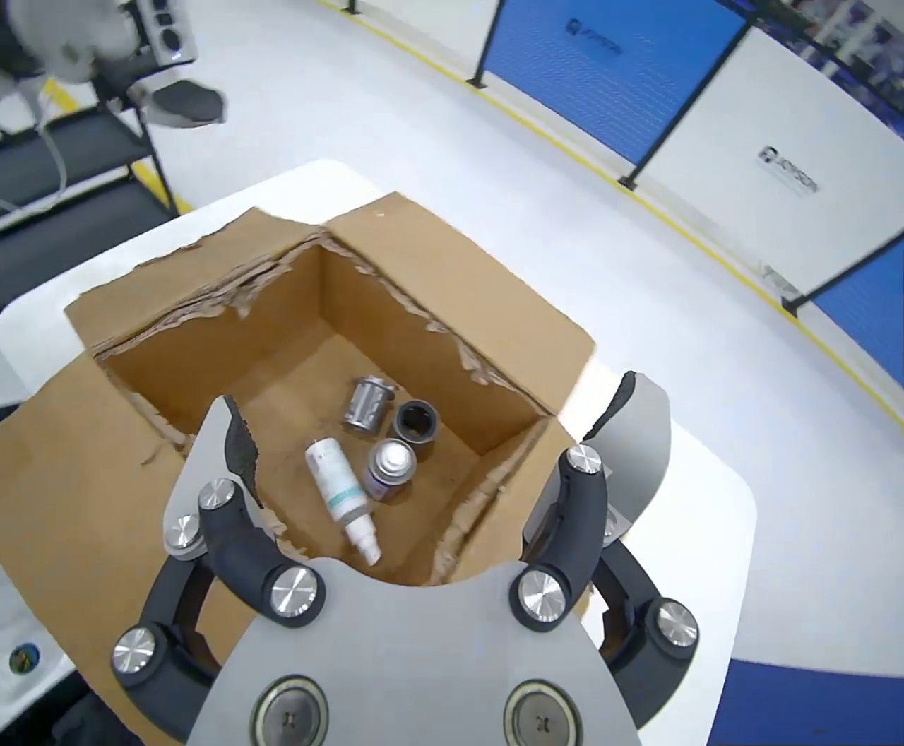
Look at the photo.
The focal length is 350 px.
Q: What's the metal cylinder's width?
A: 43 millimetres wide.
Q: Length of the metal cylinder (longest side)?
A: About 62 millimetres.
